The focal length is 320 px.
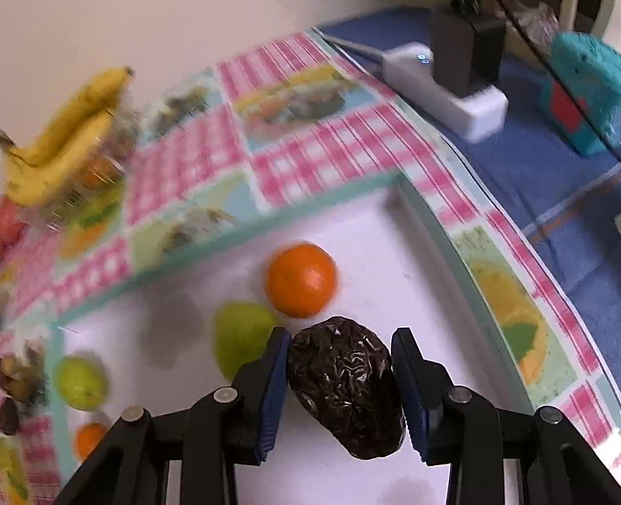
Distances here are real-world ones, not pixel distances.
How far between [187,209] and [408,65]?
0.724ft

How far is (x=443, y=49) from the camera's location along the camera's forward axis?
17.5 centimetres

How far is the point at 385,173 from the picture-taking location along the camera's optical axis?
17.3 cm

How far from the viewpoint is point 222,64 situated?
360 millimetres

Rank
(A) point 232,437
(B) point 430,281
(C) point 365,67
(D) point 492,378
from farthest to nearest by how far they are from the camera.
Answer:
(C) point 365,67
(B) point 430,281
(D) point 492,378
(A) point 232,437

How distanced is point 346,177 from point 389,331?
10.7 cm

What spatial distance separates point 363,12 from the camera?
36.6 cm

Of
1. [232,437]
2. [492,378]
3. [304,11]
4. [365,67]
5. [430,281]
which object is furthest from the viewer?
[304,11]

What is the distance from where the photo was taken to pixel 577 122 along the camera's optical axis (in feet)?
0.544

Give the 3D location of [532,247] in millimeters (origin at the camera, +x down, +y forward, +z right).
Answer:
(-3, 158, 137)

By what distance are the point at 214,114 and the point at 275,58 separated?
109 millimetres

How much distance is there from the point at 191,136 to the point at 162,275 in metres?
0.167

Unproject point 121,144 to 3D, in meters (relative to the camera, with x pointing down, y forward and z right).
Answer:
(-0.117, 0.283, -0.209)

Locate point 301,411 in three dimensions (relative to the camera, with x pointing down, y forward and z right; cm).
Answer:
(8.3, 15.0, -0.6)

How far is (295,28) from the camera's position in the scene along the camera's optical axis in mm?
364

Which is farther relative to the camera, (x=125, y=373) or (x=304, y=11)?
(x=304, y=11)

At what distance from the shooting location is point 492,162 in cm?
19.2

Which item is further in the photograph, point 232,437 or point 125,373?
point 125,373

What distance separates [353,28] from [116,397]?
1.569 ft

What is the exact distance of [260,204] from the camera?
21.6cm

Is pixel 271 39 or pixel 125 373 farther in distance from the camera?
pixel 271 39

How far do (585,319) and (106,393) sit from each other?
1.043ft

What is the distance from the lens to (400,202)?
0.603 ft
